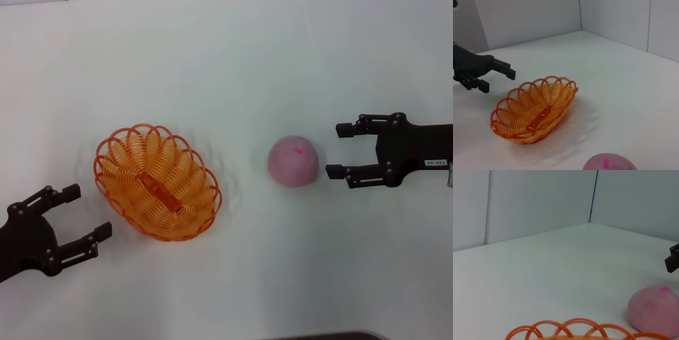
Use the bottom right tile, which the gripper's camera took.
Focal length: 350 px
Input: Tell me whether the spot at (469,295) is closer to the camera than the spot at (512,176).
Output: yes
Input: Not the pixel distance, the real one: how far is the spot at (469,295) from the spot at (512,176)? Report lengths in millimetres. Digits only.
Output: 255
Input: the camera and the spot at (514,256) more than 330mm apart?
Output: yes
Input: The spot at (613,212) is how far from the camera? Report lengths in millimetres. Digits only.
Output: 864
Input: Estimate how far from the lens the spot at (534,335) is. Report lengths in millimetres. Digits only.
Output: 362
